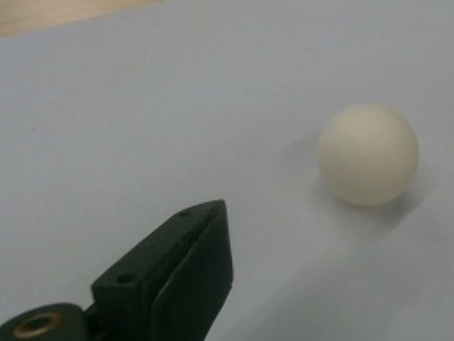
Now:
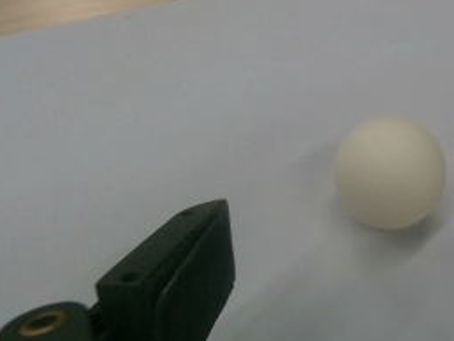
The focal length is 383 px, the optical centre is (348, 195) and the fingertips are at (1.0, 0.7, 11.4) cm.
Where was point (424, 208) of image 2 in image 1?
[400, 186]
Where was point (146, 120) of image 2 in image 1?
[143, 116]
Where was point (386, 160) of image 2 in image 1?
[363, 143]
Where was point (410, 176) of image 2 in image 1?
[386, 157]
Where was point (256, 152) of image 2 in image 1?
[247, 144]
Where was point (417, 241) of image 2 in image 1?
[397, 220]
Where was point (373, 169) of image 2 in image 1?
[352, 152]
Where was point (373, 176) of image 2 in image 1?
[353, 159]
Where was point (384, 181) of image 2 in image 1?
[362, 163]
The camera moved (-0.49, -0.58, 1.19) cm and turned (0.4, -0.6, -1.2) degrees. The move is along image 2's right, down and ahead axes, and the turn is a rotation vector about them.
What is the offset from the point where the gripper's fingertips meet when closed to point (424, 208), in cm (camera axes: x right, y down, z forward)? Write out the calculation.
Match in image 1: (400, 186)
Lens distortion: small
Corrected for the turn = (400, 186) rotated by (-0.4, 0.6, 1.2) degrees = (404, 190)
Disparity in x = 404 - 424 = -20 px
Pixels from centre = 404 - 348 = 56 px
Depth = (focal length * move right - pixels from centre * move ahead) / disparity = (383 * (-0.49) - 56 * 1.19) / (-20) = (-187.67 - 66.64) / (-20) = -254.31 / (-20) = 12.7 cm
Right of the camera = (x - centre x) * depth / focal length = (424 - 348) * 12.7 / 383 = 2.5 cm
Down from the camera = (y - centre y) * depth / focal length = (208 - 195) * 12.7 / 383 = 0.4 cm
Offset = (right, down, depth) - fingertips = (2.5, 0.4, 12.7) - (1.0, 0.7, 11.4) = (1.5, -0.3, 1.3) cm
Would closing now pinch that exact spot? maybe
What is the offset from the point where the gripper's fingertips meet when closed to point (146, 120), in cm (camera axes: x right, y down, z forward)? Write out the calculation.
Match in image 1: (143, 116)
Lens distortion: small
Corrected for the turn = (143, 116) rotated by (-0.4, 0.6, 1.2) degrees = (150, 115)
Disparity in y = 115 - 120 = -5 px, too small to triangulate
Depth by eye ~ 16.6 cm
Right of the camera = (x - centre x) * depth / focal length = (146 - 348) * 16.6 / 383 = -8.8 cm
Down from the camera = (y - centre y) * depth / focal length = (120 - 195) * 16.6 / 383 = -3.3 cm
Offset = (right, down, depth) - fingertips = (-8.8, -3.3, 16.6) - (1.0, 0.7, 11.4) = (-9.8, -4.0, 5.2) cm
Would closing now pinch that exact spot? no
